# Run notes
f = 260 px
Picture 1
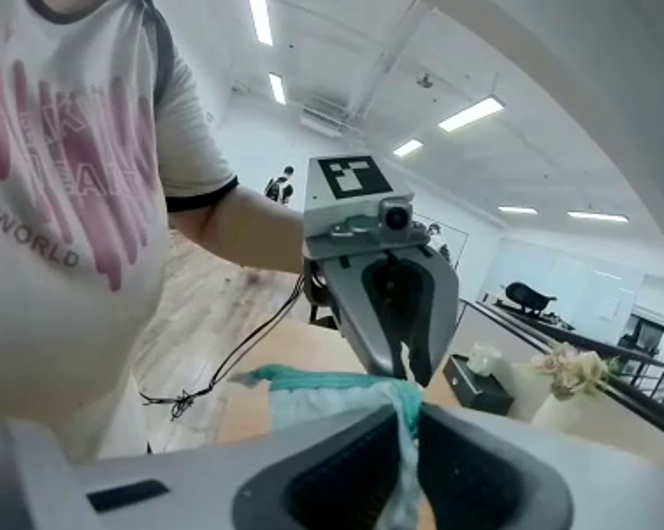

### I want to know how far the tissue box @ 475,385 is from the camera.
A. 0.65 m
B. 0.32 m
A.

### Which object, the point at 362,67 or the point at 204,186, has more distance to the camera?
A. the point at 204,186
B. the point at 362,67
B.

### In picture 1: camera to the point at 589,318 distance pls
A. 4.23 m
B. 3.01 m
B.

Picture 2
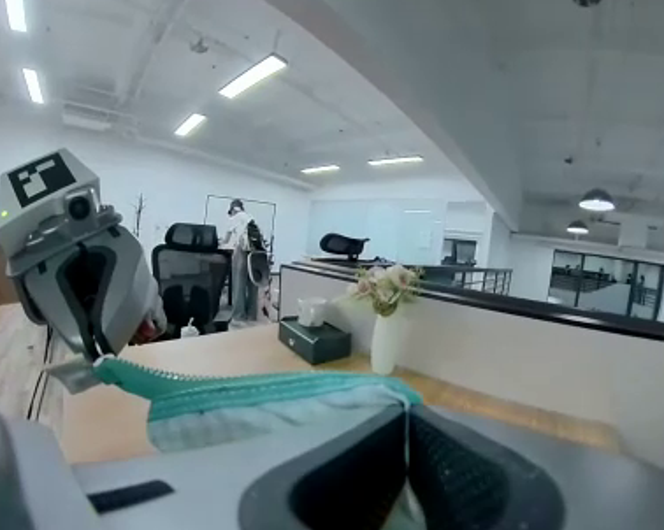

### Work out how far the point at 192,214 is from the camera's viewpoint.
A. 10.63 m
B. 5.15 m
B.

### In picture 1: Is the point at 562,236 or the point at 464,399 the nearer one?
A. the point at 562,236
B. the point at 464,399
B.

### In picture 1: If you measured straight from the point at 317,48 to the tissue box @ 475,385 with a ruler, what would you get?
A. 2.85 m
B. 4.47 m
B.

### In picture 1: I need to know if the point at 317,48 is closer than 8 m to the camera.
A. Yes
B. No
A.

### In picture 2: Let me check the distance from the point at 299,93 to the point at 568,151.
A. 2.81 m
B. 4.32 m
B.

